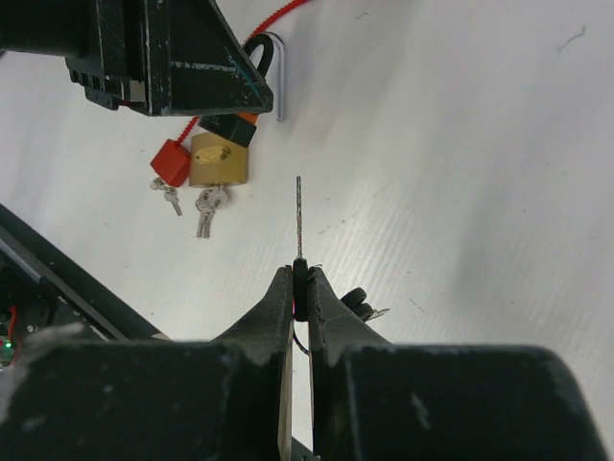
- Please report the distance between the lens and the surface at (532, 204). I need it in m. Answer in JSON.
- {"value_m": 0.212}
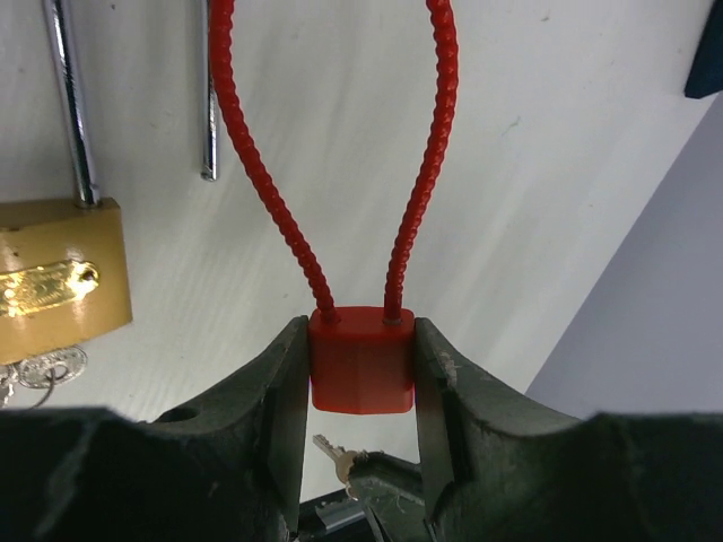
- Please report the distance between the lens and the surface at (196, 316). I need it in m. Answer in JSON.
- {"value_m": 0.186}
